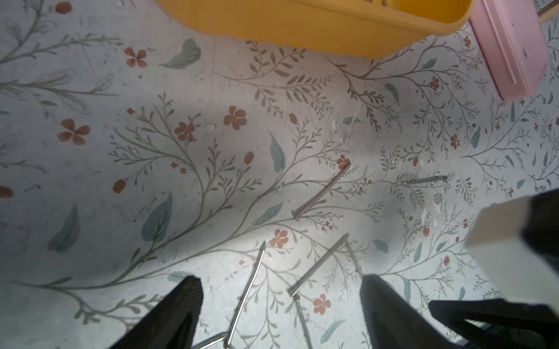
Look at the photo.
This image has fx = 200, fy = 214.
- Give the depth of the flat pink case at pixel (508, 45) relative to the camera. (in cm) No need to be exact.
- 25 cm.
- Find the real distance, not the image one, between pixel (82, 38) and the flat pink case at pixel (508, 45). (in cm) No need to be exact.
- 43 cm.
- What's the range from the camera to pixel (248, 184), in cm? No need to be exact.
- 15 cm.
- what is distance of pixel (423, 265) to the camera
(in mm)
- 227 mm.
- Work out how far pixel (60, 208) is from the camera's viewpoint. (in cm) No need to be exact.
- 11 cm.
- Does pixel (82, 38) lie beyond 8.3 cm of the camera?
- Yes.
